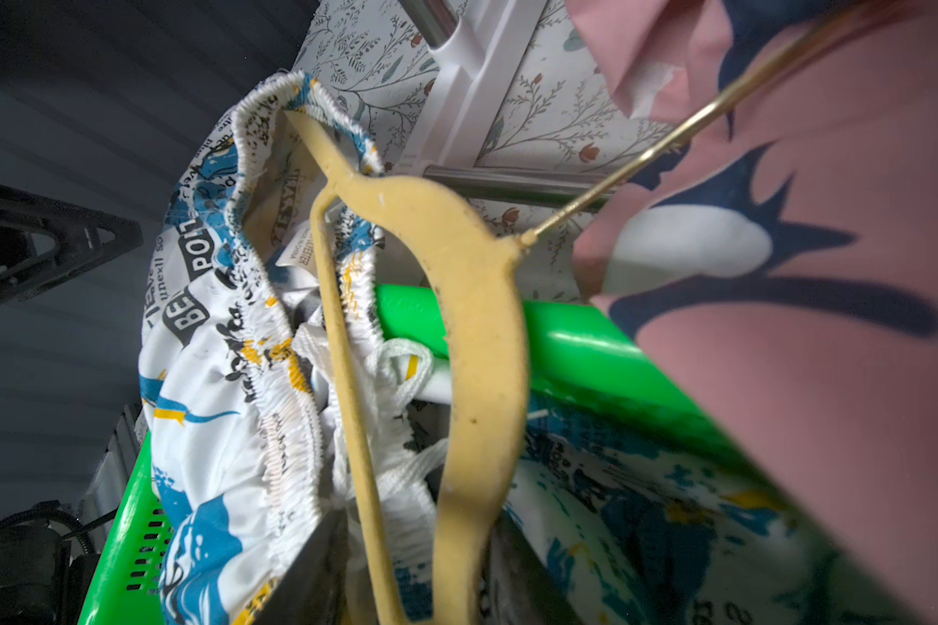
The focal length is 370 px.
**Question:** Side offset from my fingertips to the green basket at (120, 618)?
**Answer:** Left by 18.1 cm.

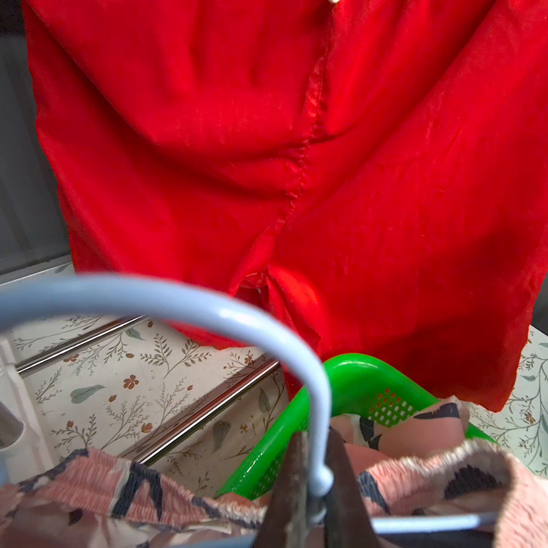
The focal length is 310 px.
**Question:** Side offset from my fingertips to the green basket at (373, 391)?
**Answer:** Right by 6.8 cm.

